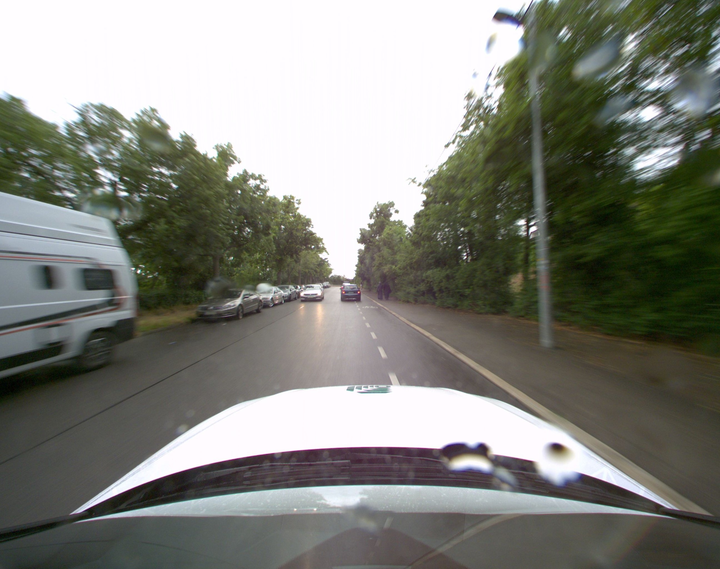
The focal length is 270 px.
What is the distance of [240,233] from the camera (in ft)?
62.4

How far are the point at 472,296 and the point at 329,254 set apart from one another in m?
50.3

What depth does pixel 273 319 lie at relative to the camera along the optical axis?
11551 millimetres

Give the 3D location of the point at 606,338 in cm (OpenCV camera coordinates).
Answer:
(596, 136, 665)

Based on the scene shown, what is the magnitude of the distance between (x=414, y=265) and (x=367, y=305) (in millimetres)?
6016

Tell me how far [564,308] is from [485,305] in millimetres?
3691

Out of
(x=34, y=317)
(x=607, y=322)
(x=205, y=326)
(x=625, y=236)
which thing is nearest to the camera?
(x=34, y=317)

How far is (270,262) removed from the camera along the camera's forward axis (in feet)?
97.8

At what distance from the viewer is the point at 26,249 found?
418cm

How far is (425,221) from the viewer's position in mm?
16519

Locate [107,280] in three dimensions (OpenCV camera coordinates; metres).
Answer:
(-5.23, -0.04, 5.46)

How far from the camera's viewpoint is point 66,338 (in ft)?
15.1

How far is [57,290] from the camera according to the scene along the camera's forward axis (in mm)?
4512

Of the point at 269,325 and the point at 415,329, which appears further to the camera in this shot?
the point at 269,325

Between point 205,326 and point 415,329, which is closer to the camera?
point 415,329

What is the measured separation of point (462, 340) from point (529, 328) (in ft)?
9.27

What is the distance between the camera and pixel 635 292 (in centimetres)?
665

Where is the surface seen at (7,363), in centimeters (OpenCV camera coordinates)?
(-506, 112, 381)

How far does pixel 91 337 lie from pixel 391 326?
7590 millimetres

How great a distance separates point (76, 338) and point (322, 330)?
5.54 meters

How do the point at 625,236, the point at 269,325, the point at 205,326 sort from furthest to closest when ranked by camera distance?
1. the point at 205,326
2. the point at 269,325
3. the point at 625,236

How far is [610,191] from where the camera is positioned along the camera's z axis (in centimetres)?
608

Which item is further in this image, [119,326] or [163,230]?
[163,230]
